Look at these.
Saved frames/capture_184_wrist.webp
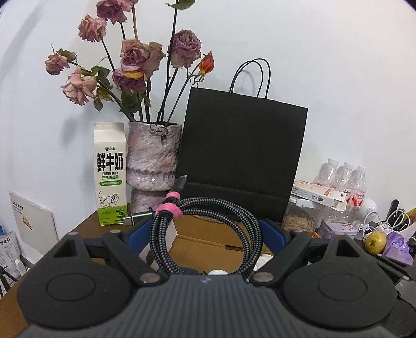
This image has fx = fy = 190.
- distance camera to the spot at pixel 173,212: 0.147 m.
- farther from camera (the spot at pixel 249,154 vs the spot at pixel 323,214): The spot at pixel 323,214.
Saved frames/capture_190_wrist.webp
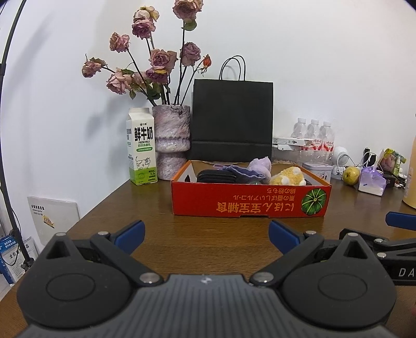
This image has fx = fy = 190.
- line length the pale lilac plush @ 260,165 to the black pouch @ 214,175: 0.110 m.
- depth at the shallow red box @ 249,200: 0.353 m.
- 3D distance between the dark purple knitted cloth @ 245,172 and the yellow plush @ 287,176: 0.089 m.
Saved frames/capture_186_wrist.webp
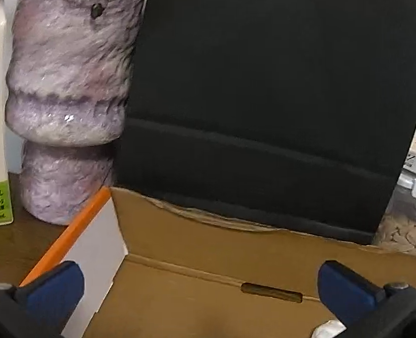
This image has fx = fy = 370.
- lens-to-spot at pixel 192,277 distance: 0.323 m.
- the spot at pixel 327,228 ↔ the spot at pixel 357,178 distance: 0.056 m.
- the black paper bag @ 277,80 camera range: 0.291 m.
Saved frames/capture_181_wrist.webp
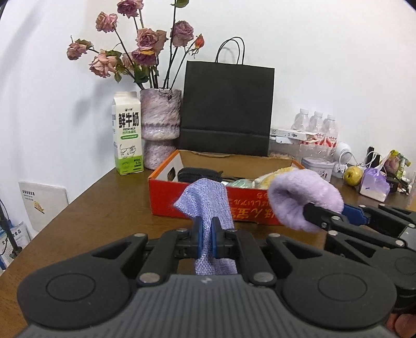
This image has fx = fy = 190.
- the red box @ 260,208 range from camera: 0.310 m.
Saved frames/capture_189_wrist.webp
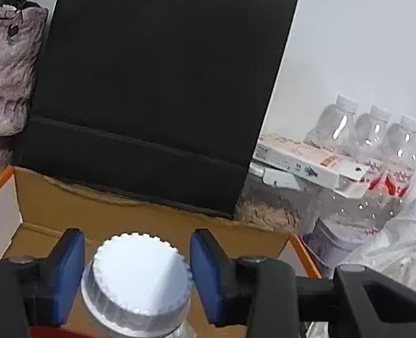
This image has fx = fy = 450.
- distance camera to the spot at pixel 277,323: 0.080 m.
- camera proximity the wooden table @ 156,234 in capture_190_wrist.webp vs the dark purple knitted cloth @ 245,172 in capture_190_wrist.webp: The wooden table.
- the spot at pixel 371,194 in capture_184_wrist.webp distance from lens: 0.486 m.
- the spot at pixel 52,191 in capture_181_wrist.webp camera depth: 0.714 m.
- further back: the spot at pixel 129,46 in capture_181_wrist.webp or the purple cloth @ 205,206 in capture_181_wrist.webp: The spot at pixel 129,46 in capture_181_wrist.webp.
